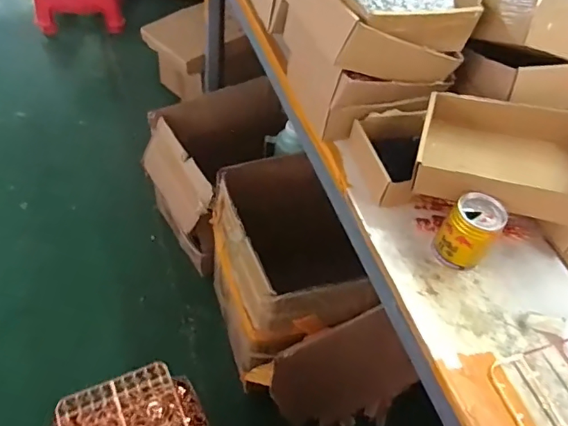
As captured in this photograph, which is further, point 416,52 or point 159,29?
point 159,29

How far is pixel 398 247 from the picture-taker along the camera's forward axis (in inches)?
26.13

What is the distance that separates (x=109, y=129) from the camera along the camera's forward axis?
155.9 centimetres

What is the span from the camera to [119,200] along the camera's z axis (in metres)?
1.43

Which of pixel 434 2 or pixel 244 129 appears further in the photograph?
pixel 244 129

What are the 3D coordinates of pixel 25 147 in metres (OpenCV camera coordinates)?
(-0.821, -0.209, 1.509)

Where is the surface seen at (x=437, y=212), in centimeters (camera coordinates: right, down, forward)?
(21.3, 0.0, 68.9)

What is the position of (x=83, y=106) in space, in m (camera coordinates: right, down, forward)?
(-0.688, -0.366, 1.636)

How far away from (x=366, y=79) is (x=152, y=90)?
1333mm

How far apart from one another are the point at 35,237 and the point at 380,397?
1014 millimetres

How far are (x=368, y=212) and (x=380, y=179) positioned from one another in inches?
2.32

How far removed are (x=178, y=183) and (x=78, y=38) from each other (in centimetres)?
91.4

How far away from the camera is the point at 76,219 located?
139.1cm

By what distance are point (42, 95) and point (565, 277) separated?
169.8 centimetres

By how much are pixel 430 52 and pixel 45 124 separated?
132.0 centimetres

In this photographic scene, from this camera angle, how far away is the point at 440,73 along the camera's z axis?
735mm

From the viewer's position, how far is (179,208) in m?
1.21

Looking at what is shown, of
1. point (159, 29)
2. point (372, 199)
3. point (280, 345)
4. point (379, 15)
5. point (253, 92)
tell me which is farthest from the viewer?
point (159, 29)

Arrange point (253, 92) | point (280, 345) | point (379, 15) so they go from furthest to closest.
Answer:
point (253, 92) > point (280, 345) > point (379, 15)

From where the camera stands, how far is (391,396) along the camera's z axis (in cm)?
116.6

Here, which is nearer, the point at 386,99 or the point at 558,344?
the point at 558,344

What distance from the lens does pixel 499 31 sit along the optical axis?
2.262 ft

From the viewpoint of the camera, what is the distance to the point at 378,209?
0.70 metres
